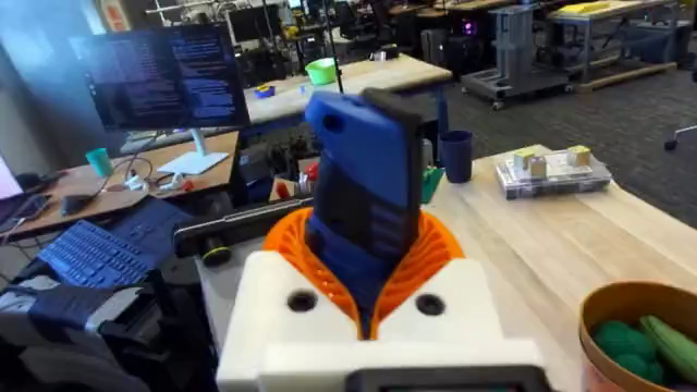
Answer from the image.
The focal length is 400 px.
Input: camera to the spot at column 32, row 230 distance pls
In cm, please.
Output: 132.0
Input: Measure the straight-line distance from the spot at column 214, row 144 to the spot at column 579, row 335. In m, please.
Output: 1.724
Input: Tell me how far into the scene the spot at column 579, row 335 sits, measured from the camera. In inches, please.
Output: 16.0
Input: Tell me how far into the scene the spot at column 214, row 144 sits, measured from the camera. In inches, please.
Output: 72.6
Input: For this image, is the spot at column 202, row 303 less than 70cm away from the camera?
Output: Yes.
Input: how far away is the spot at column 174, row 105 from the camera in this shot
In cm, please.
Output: 149.9
